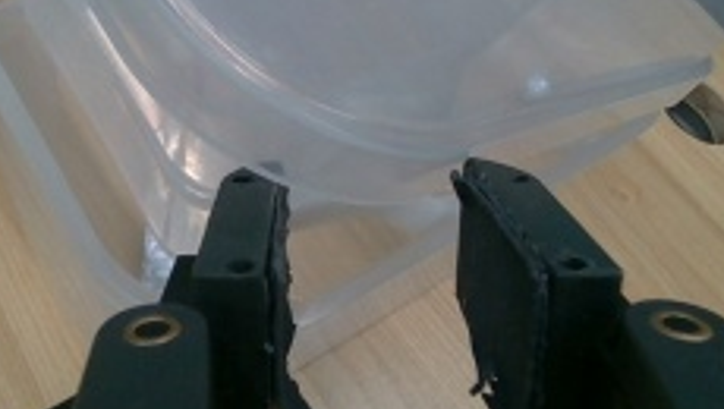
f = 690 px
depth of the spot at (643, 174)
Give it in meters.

Roughly 0.347 m from the viewpoint.

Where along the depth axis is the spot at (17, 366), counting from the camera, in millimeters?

Approximately 209 mm.

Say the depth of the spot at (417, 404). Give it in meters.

Estimated at 0.247 m.

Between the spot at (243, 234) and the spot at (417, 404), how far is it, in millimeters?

Looks like 178 mm.

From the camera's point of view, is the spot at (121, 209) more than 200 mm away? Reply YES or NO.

YES

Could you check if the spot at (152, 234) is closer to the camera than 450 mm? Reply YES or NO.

YES

